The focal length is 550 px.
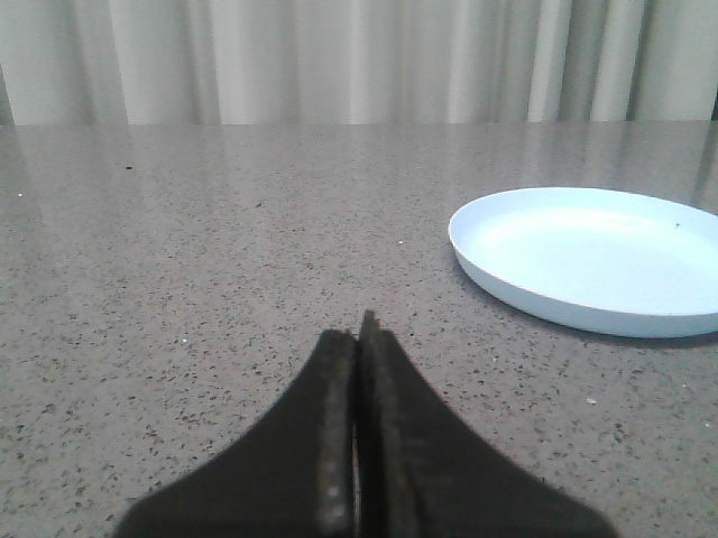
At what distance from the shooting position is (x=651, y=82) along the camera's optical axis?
2.454 feet

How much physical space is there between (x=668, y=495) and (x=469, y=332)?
0.11m

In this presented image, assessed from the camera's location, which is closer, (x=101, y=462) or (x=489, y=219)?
(x=101, y=462)

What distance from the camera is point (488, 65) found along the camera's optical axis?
730 millimetres

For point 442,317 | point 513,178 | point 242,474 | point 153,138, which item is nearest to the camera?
point 242,474

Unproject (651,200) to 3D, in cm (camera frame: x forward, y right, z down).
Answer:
(39.6, 20.8, -3.2)

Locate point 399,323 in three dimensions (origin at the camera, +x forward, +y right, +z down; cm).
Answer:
(28.7, 2.1, 4.1)

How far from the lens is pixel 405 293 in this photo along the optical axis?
0.32 m

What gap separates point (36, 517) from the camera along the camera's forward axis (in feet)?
0.60

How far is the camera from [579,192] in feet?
1.37

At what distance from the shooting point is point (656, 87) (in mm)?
747

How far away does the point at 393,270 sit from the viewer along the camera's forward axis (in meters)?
0.34

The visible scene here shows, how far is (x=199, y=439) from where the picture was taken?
0.699 ft

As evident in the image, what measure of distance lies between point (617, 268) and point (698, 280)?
0.141ft

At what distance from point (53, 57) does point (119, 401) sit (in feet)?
2.12

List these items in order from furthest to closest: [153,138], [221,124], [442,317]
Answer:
1. [221,124]
2. [153,138]
3. [442,317]

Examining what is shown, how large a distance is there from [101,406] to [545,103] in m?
0.67

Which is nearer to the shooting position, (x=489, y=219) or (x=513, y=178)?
(x=489, y=219)

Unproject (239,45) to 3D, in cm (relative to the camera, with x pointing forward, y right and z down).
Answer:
(70.3, -15.3, -25.3)

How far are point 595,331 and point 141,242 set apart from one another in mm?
295

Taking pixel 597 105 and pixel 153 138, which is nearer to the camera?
pixel 153 138

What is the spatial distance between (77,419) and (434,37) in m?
0.64

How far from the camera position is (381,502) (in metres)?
0.08
